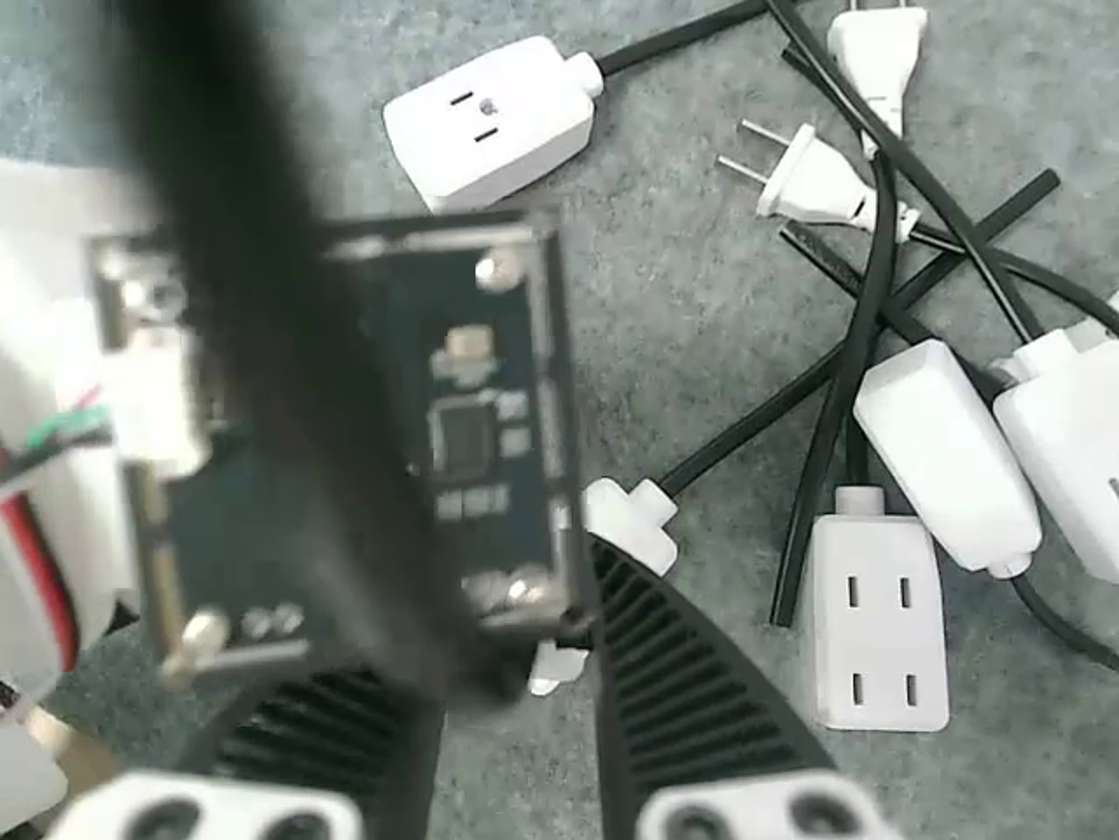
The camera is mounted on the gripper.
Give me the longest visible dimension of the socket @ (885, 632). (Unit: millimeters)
56 mm.
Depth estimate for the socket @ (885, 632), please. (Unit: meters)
0.181 m.
